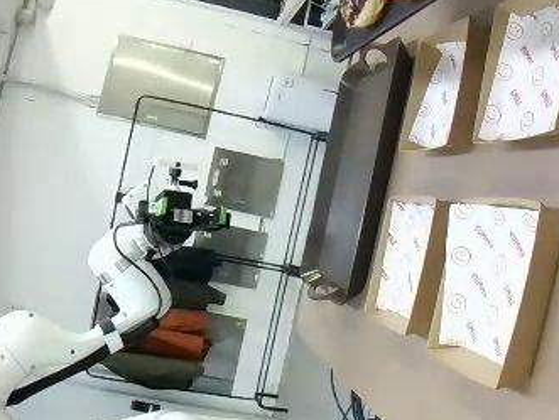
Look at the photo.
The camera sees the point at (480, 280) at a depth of 515 millimeters.
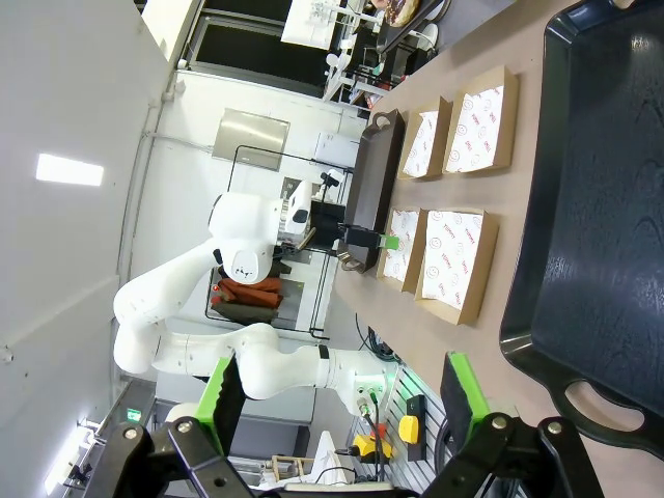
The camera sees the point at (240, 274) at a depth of 670 millimeters.
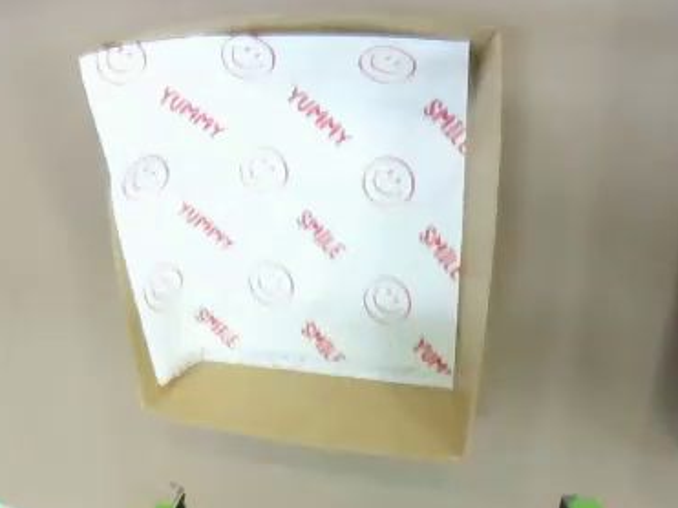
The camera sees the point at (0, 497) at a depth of 351 millimeters.
